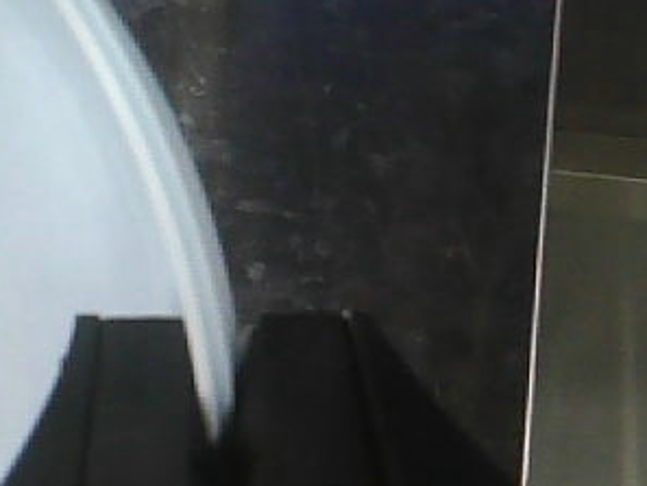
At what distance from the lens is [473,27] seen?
0.41 m

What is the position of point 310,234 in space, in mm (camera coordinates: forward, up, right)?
(353, 3, -4)

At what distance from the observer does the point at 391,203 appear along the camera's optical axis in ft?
1.18

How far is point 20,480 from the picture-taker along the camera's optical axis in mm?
86

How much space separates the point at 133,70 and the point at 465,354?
0.23 m

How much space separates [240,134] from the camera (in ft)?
1.25

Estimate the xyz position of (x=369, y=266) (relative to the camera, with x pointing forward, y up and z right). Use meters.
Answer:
(0.345, -0.007, 0.014)

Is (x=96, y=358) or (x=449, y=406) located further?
(x=449, y=406)

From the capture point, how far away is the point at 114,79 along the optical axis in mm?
105

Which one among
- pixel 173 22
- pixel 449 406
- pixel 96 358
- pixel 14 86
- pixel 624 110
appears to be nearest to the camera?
pixel 96 358

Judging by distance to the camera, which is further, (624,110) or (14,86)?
(624,110)

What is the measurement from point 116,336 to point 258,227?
0.25m

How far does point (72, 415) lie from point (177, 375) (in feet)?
0.03

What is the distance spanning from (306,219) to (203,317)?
0.838 feet

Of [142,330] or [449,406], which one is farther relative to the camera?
[449,406]

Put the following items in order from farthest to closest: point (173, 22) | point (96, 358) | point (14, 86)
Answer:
point (173, 22) → point (14, 86) → point (96, 358)

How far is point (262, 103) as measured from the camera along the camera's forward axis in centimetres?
39.1

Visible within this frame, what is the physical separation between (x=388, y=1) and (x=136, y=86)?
323mm

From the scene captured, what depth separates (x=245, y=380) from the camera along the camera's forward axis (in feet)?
0.33

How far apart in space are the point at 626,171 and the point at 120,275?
70.4 centimetres

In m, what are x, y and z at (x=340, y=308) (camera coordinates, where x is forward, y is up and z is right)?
(0.335, -0.020, 0.005)

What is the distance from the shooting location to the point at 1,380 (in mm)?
145

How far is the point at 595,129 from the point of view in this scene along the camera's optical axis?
830mm
